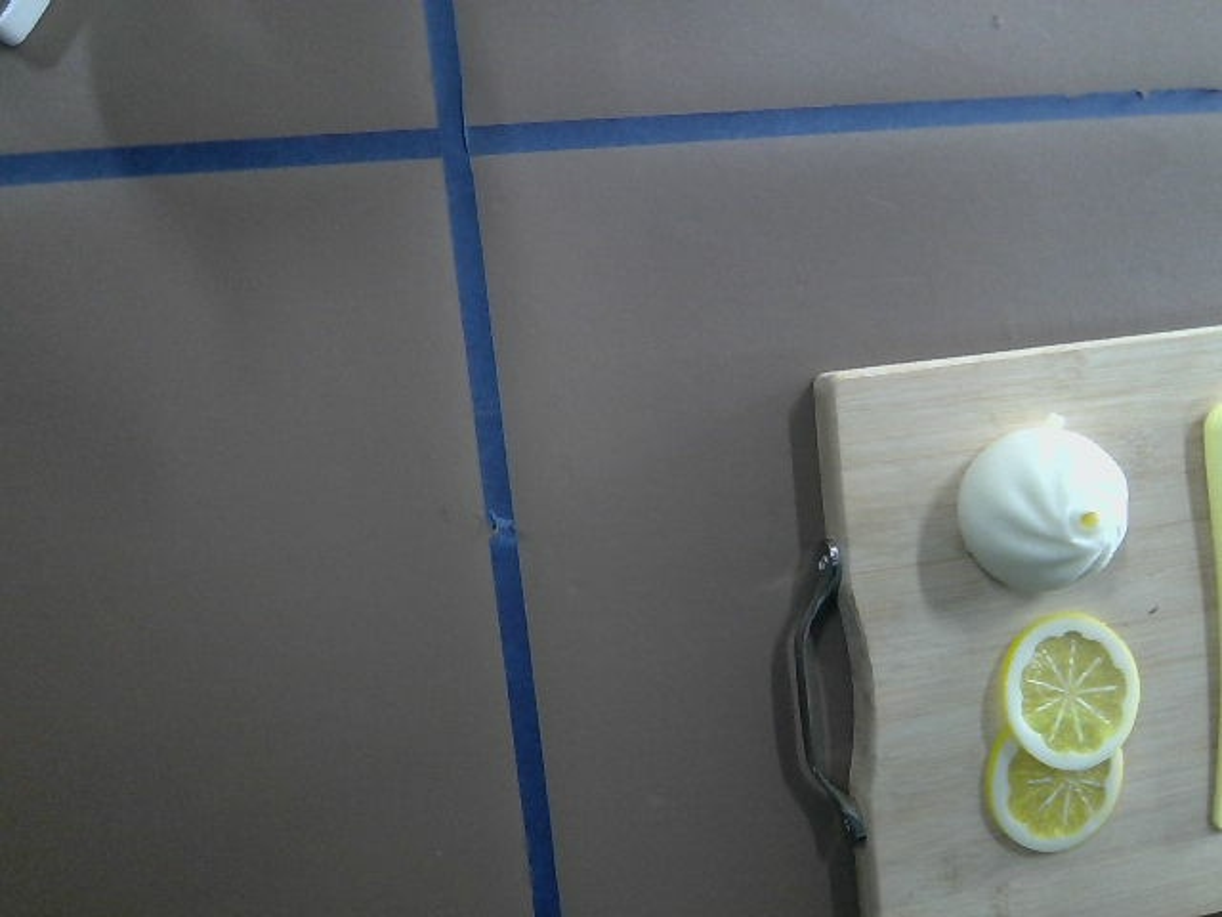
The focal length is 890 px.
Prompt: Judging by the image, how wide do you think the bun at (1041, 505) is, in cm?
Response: About 6.0 cm

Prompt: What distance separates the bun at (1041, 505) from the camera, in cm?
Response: About 29.8 cm

